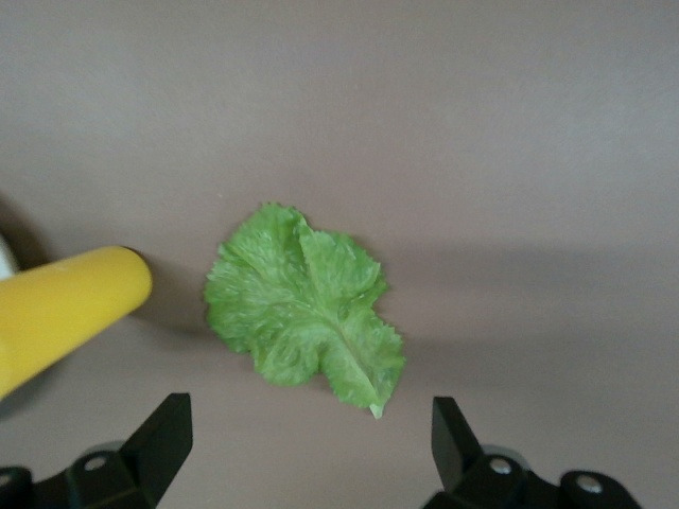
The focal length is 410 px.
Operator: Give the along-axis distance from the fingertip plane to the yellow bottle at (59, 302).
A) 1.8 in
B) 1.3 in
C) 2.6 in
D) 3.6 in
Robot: B
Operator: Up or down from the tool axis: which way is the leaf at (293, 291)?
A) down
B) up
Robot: B
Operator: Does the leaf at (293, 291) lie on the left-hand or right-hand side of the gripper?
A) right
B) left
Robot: B
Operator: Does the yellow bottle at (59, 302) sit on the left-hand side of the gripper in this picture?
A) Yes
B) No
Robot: A
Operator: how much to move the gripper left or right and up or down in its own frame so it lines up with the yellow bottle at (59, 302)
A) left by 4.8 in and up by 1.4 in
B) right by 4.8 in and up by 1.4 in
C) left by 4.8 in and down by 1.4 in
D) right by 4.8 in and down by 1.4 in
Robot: A
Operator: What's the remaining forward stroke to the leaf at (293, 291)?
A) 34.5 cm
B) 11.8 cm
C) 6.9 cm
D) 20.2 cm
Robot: B
